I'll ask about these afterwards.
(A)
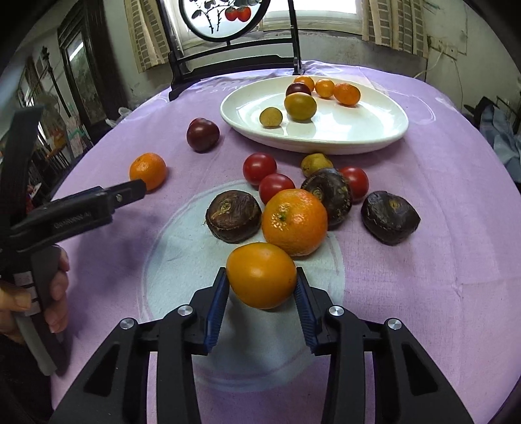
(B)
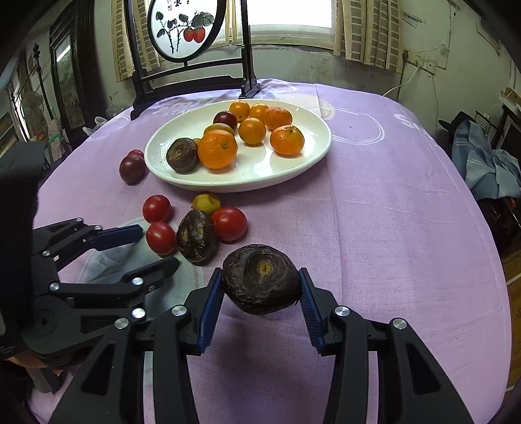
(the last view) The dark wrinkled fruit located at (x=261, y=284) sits 105 mm from the camera.
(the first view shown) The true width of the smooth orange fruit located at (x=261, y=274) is 37 mm.
